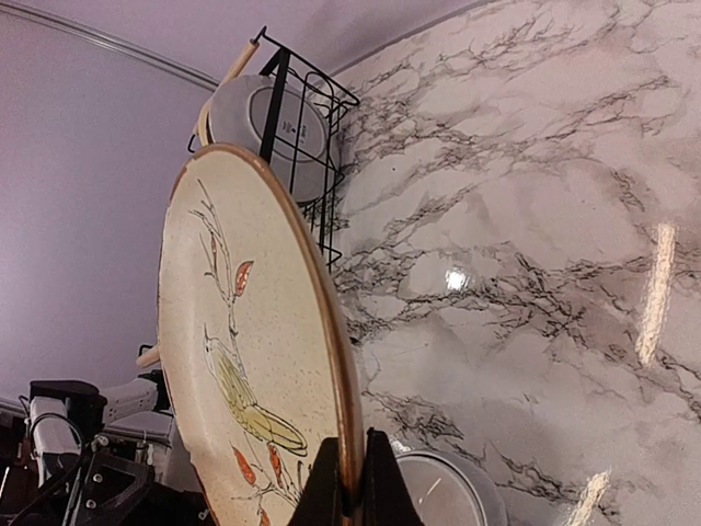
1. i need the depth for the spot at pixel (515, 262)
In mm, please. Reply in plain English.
The spot at pixel (515, 262) lies at roughly 286 mm from the camera.
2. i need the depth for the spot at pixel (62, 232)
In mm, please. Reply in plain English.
The spot at pixel (62, 232) lies at roughly 765 mm from the camera.
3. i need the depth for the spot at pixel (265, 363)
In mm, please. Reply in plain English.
The spot at pixel (265, 363) lies at roughly 134 mm from the camera.
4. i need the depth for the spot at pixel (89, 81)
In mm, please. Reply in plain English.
The spot at pixel (89, 81) lies at roughly 755 mm from the camera.
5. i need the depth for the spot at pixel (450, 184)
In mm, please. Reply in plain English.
The spot at pixel (450, 184) lies at roughly 370 mm from the camera.
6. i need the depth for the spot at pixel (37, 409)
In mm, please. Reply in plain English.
The spot at pixel (37, 409) lies at roughly 378 mm from the camera.
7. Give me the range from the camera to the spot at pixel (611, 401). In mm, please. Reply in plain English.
The spot at pixel (611, 401) lies at roughly 190 mm from the camera.
